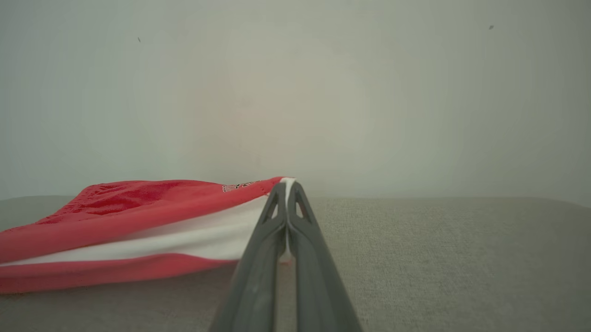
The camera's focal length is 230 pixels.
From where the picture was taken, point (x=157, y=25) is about 40.9 cm away.
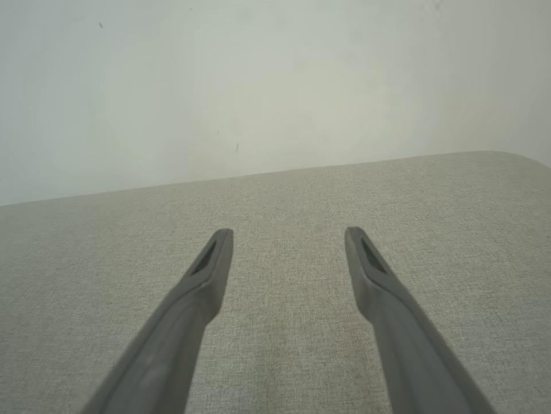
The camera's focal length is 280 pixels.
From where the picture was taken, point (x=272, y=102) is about 58.6 cm away.
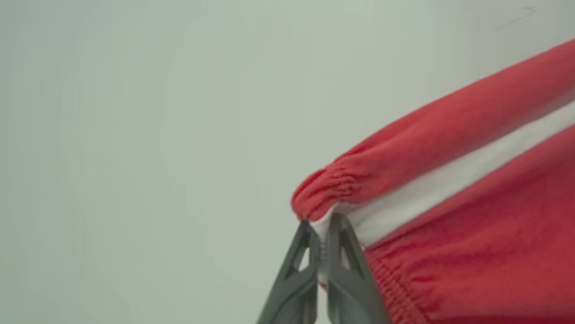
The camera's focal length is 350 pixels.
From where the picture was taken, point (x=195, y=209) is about 47.6 cm away.
